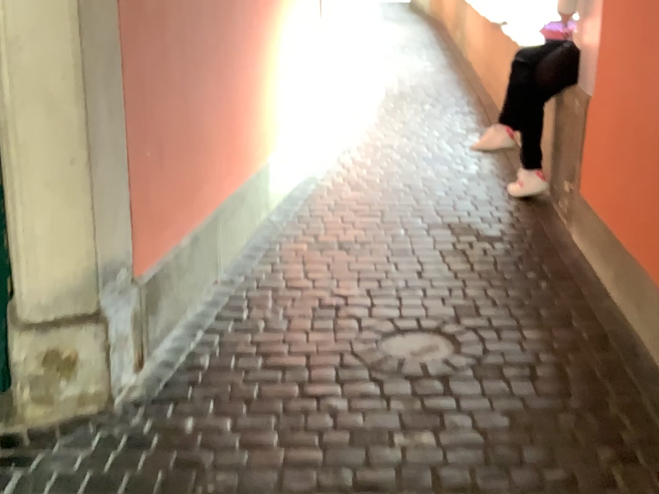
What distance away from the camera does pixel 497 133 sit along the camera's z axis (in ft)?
15.4

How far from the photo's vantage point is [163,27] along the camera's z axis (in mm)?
2962

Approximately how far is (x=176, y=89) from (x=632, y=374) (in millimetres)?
1737

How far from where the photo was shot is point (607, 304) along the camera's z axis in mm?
3465

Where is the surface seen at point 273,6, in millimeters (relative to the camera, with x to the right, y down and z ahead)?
(-261, -1123, 4363)

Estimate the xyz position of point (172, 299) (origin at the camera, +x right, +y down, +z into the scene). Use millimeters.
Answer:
(-524, 176, 3188)

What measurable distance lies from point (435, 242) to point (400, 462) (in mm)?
1822

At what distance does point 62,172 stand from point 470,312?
1590 mm

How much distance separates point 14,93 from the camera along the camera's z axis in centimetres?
243

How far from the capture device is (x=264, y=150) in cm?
440

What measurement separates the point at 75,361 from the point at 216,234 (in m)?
1.10

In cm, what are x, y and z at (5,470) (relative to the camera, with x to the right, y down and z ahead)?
(-83, 58, 250)

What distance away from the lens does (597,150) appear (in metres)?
3.83

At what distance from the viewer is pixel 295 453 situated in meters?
2.55

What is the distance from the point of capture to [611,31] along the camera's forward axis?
3.68 meters

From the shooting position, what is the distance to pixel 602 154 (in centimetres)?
375
